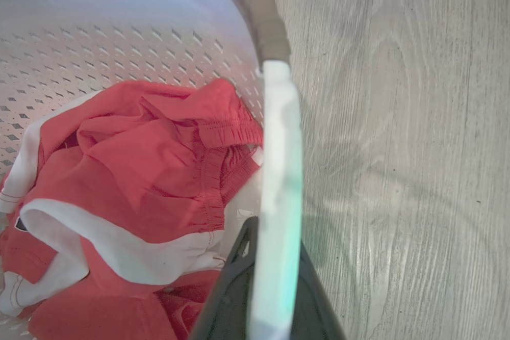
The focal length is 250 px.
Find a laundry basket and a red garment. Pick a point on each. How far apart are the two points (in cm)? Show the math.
Laundry basket: at (35, 52), depth: about 16.6 cm
Red garment: at (140, 167), depth: about 16.5 cm
Offset across the image: about 10.9 cm
Depth offset = 16.6 - 16.5 = 0.1 cm
Total distance = sqrt(offset across the image^2 + depth offset^2) = sqrt(10.9^2 + 0.1^2) = 10.9 cm
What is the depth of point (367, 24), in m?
0.225
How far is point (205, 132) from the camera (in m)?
0.169
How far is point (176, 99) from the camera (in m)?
0.175
